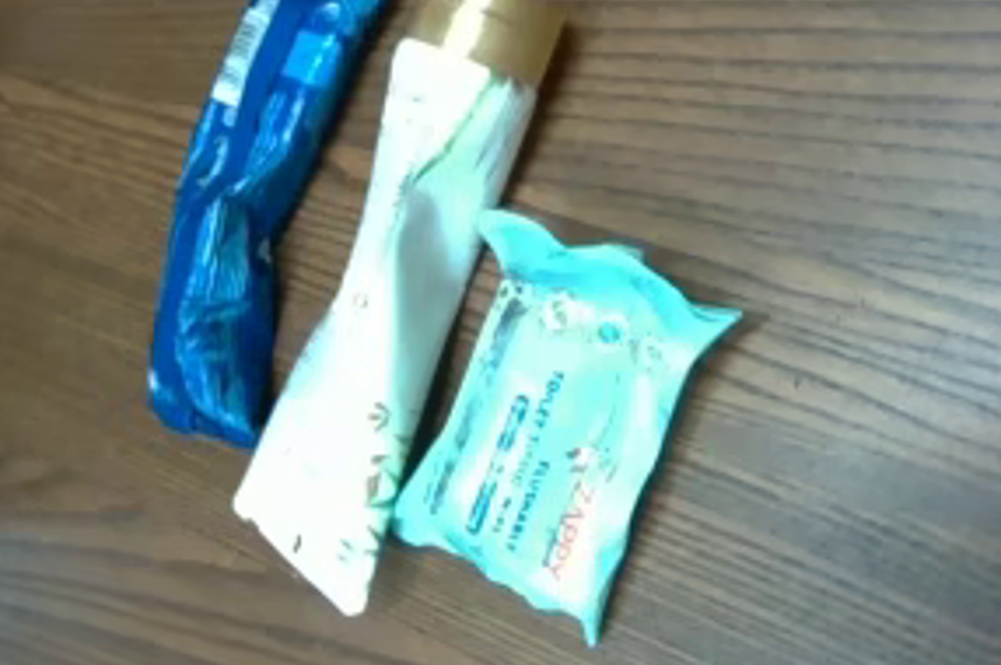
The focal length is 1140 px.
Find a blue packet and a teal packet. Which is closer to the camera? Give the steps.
Blue packet: pixel (299, 40), depth ≈ 41.1 cm
Teal packet: pixel (540, 460), depth ≈ 34.7 cm
Compare the depths: 34.7 < 41.1
Closer to the camera: teal packet
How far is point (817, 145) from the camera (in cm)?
34.6
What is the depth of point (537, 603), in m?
0.369
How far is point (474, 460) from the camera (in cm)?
35.3
